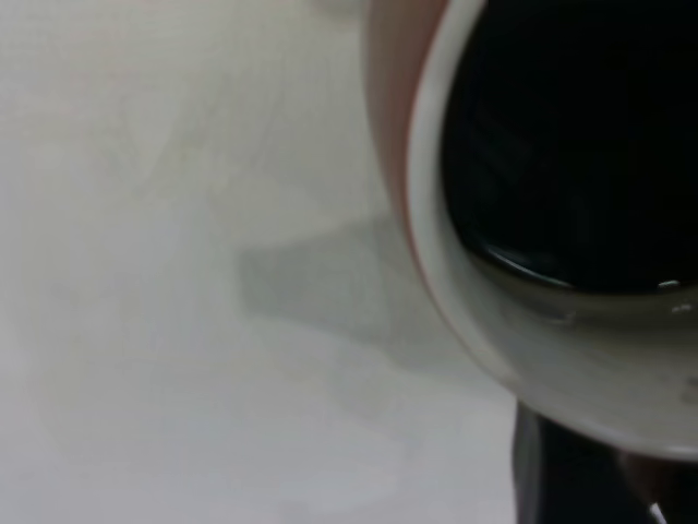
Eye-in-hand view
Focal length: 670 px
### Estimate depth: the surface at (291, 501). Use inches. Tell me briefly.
About 9 inches from the camera.

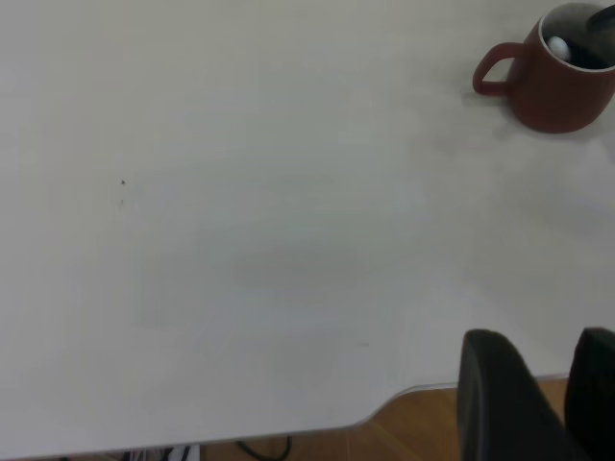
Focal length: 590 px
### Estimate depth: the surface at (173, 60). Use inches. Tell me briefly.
About 24 inches from the camera.

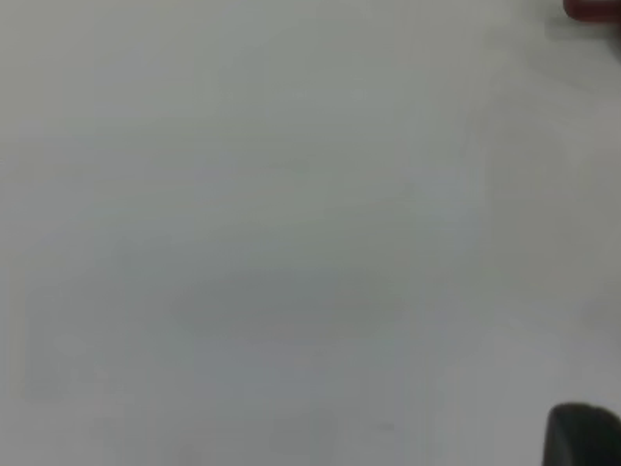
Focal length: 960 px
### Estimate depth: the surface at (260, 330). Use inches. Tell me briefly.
About 19 inches from the camera.

